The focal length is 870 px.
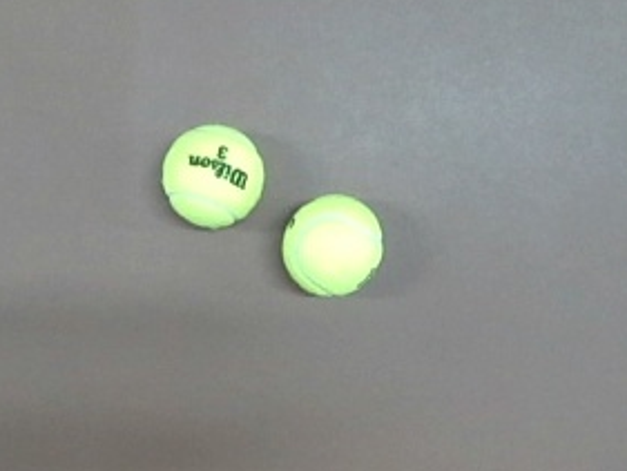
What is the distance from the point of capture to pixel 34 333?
62.9 cm

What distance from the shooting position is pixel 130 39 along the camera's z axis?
2.026 feet

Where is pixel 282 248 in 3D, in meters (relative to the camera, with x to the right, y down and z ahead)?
(-0.022, 0.010, 0.588)

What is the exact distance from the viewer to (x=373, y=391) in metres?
0.633

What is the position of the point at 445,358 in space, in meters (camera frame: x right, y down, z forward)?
(0.096, 0.091, 0.631)

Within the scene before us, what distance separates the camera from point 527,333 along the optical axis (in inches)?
24.81

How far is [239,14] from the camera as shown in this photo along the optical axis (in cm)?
61.7

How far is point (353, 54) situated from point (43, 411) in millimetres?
345

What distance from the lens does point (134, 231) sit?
62.6 centimetres

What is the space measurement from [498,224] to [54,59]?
334mm

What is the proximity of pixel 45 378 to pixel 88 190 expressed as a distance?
144 mm

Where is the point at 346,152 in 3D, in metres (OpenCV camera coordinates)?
(0.023, -0.056, 0.623)

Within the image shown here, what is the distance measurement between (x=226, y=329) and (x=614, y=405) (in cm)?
29.0

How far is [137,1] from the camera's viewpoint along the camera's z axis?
61.6 cm

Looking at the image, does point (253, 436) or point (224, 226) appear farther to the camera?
point (253, 436)

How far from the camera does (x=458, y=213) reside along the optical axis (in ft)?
2.052

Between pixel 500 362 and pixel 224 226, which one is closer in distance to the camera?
pixel 224 226

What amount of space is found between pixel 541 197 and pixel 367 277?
0.141 metres

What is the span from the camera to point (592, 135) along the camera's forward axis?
622 millimetres

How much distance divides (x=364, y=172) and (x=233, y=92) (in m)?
0.108
